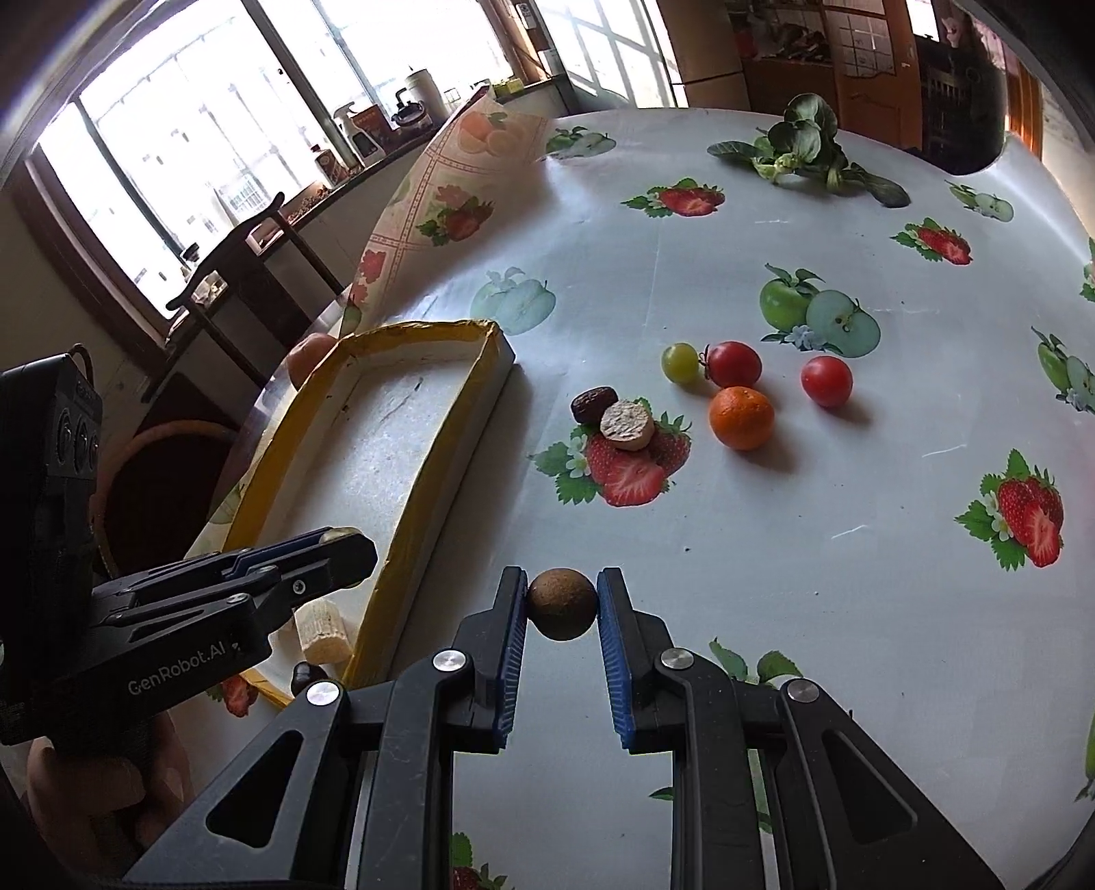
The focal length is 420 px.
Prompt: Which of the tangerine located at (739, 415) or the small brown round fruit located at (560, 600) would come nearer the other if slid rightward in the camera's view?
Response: The small brown round fruit

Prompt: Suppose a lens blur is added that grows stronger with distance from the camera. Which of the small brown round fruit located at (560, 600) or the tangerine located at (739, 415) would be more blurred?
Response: The tangerine

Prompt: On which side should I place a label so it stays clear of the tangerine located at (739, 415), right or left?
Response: Left

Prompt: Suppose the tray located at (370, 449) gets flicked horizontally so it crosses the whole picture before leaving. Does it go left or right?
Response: Right

